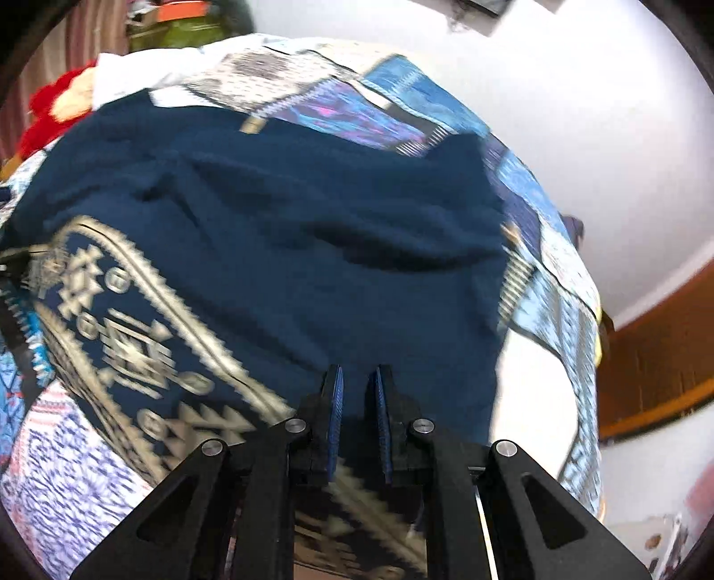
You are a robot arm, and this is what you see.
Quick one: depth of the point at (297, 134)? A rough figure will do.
0.19 meters.
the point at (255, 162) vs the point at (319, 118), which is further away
The point at (319, 118).
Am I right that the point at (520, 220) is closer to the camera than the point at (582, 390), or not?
No.
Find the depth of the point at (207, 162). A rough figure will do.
0.15 meters.
